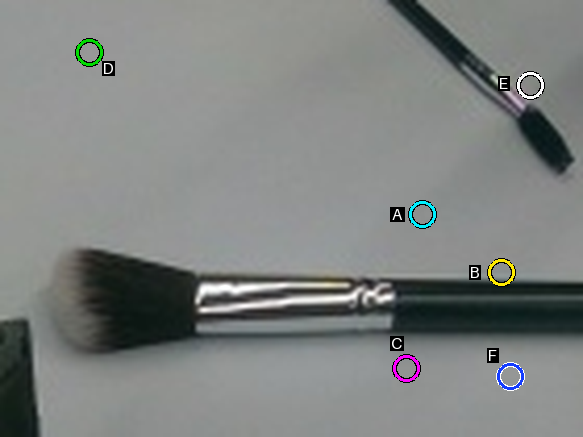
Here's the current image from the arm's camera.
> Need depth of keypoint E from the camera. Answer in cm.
29.9 cm
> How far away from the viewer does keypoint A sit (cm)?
25.1 cm
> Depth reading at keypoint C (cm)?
21.1 cm
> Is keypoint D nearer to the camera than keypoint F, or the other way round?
keypoint F
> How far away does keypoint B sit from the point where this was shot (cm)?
23.6 cm
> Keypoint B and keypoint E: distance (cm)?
8.8 cm
